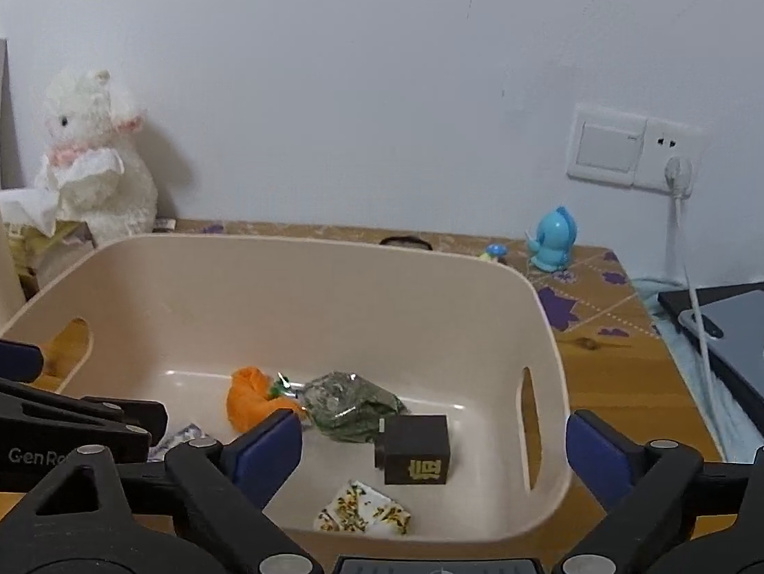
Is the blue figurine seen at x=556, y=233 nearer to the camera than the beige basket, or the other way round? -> The beige basket
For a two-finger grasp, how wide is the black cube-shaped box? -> 4.4 cm
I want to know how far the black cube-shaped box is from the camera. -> 29.7 cm
